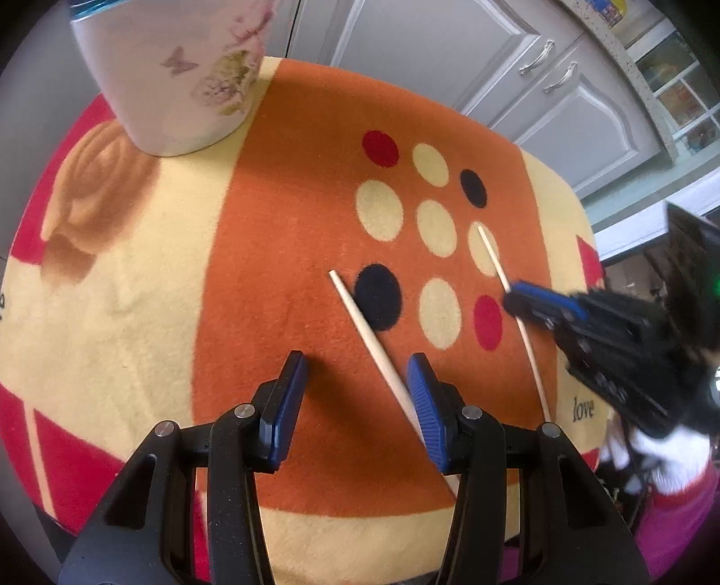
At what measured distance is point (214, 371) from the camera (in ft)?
0.368

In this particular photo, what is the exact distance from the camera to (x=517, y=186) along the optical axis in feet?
0.725

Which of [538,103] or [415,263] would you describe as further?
[538,103]

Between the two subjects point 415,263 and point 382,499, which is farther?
point 415,263

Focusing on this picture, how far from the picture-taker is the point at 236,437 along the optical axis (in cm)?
6.5

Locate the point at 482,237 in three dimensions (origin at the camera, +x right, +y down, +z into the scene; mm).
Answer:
(91, -41, 184)

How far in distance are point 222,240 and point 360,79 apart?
190 mm

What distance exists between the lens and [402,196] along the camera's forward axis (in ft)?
0.554

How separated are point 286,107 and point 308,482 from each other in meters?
0.232

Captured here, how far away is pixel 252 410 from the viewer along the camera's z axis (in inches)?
3.05

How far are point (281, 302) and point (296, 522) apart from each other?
11.5cm

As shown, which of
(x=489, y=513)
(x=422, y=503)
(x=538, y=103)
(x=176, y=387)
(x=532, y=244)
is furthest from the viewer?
(x=538, y=103)

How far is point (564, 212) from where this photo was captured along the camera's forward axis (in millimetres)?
248

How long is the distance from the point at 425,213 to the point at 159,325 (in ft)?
0.547

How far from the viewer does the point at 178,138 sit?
0.377 ft

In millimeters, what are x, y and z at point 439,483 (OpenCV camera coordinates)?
(49, 112, 130)

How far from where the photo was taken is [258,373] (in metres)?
0.118

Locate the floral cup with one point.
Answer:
(179, 77)
